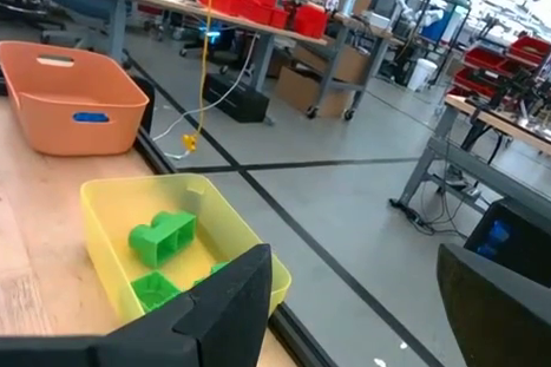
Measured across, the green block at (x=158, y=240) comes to 4 centimeters.
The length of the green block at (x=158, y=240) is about 7 centimeters.
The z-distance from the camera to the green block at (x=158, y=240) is 36 centimeters.
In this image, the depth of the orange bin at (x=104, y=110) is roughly 46 centimeters.
